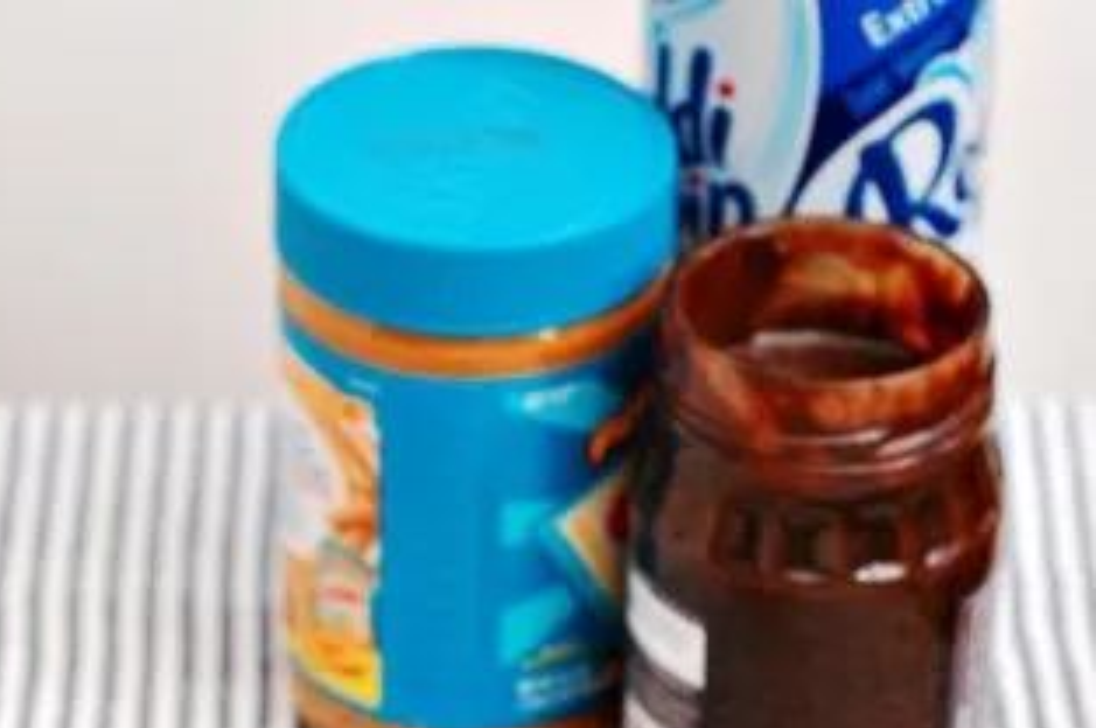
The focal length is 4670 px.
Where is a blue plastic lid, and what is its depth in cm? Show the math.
Pixel: (474, 190)
Endpoints: (278, 190), (674, 194)
Size in the image = √((674 − 278)² + (194 − 190)²) = 396 px
Real size ≈ 7.6 cm
Distance from the camera = focal length × real size ÷ size in the image = 4670 × 7.6 ÷ 396 = 89.6 cm
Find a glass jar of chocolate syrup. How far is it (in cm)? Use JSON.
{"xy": [814, 558], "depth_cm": 87.0}
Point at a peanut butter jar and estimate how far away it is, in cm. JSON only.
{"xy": [467, 400], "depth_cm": 89.3}
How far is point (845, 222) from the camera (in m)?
0.899
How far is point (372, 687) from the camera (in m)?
0.939
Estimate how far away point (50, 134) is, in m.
1.153
